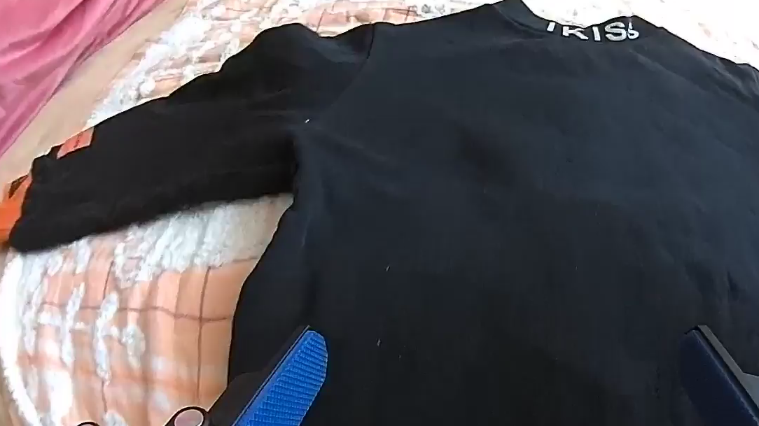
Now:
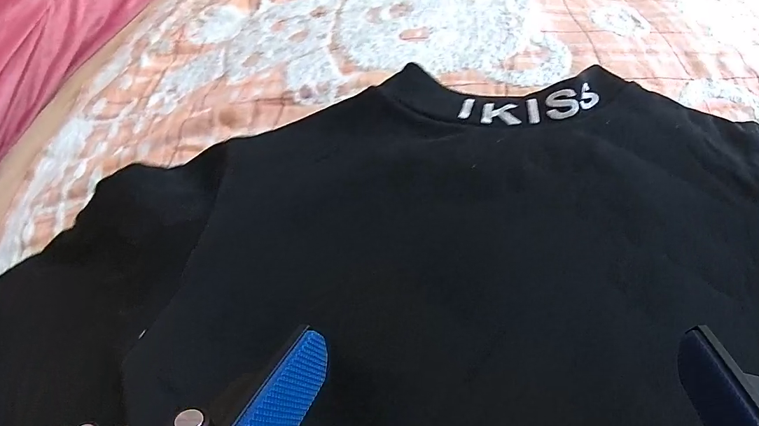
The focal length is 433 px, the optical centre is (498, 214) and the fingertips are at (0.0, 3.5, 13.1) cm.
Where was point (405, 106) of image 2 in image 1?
[510, 18]
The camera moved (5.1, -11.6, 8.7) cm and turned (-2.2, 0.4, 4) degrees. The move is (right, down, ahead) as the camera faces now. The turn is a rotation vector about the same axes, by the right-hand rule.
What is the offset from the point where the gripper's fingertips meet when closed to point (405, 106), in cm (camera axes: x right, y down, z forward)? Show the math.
In image 1: (510, 18)
Lens distortion: too large to triangulate
Estimated depth ≈ 24.9 cm
Right of the camera ≈ -5.5 cm
Down from the camera ≈ -6.5 cm
From the fingertips = (right, down, depth) - fingertips = (-5.5, -6.5, 24.9) - (0.0, 3.5, 13.1) = (-5.5, -10.0, 11.8) cm
Between the fingers? no
